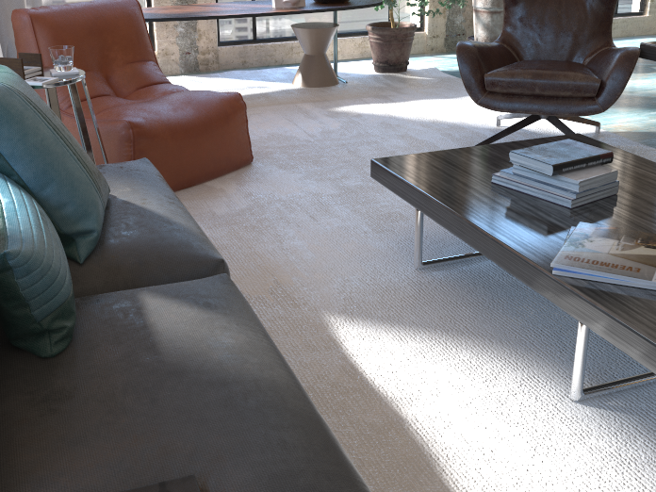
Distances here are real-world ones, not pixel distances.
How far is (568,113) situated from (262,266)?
5.75ft

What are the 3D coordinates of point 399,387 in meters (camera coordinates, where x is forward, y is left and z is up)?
(2.17, -0.18, -0.36)

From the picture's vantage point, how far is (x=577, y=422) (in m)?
2.03

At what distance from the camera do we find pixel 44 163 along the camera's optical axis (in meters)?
1.98

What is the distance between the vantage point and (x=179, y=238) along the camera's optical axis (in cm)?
215

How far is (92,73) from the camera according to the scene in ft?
12.6

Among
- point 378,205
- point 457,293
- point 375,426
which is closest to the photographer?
point 375,426

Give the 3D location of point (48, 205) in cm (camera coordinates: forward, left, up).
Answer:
(199, 67, 10)

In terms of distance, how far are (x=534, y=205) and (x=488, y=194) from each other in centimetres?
16

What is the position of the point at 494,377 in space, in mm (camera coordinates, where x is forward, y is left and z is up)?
(2213, -435, -344)

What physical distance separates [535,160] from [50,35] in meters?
2.29

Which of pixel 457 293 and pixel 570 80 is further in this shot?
pixel 570 80

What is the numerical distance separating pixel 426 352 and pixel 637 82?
410cm

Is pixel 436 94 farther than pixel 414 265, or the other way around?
pixel 436 94

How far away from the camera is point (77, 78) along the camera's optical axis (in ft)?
9.74

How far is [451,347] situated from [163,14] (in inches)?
142

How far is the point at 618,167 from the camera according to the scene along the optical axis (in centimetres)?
288

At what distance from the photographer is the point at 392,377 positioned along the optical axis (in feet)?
7.27

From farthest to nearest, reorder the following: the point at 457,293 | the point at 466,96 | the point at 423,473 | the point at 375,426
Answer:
the point at 466,96 → the point at 457,293 → the point at 375,426 → the point at 423,473

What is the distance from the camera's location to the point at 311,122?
4.72 meters

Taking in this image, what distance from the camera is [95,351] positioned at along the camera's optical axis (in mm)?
1610

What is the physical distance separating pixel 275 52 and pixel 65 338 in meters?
5.09
